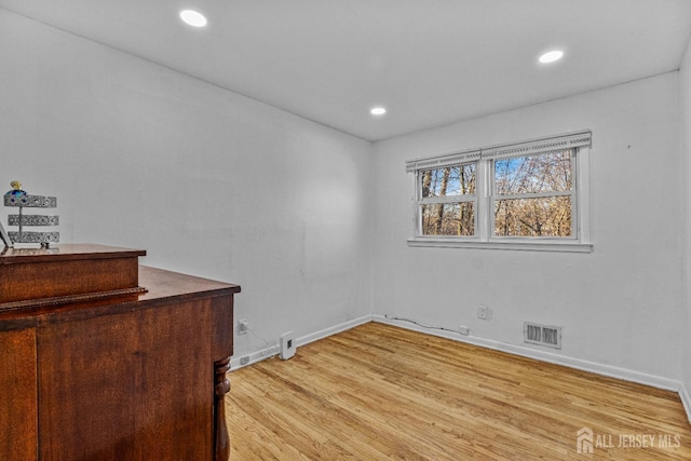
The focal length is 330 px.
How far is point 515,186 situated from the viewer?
11.0ft

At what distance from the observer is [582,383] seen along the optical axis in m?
2.62

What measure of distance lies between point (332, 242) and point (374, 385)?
1.69 meters

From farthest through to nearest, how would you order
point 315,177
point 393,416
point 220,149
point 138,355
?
1. point 315,177
2. point 220,149
3. point 393,416
4. point 138,355

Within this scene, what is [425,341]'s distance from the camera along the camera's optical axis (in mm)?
3578

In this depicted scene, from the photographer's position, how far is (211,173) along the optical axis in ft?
8.92

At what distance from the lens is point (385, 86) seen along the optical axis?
2.75m

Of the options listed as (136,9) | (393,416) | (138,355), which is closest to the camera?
(138,355)

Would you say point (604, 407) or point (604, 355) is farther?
point (604, 355)

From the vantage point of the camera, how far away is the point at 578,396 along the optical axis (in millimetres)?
2422

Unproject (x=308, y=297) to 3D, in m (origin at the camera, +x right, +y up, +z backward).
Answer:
(-0.40, -0.71, -3.56)

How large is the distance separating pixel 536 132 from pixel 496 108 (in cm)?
43

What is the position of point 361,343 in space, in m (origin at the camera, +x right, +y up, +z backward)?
(0.16, -1.19, -3.51)

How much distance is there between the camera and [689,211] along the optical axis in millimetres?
2209

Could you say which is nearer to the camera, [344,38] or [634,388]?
[344,38]

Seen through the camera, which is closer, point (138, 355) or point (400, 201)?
point (138, 355)

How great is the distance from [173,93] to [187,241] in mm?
1109

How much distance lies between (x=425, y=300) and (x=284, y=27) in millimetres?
3059

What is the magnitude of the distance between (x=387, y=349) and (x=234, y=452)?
6.06ft

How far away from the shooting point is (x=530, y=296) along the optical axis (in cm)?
316

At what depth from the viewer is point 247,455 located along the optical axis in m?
1.80

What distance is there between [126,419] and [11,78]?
2.10 meters

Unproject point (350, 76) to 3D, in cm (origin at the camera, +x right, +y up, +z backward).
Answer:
(4, 118, -256)
